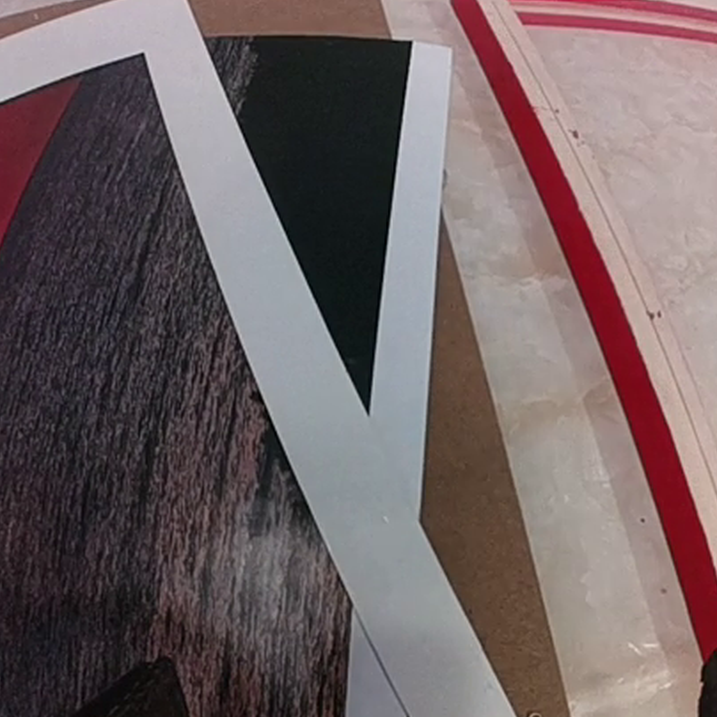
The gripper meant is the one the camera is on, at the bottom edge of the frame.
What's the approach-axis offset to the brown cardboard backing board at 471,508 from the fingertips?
~77 millimetres
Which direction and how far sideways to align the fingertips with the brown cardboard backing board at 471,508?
right 10 millimetres
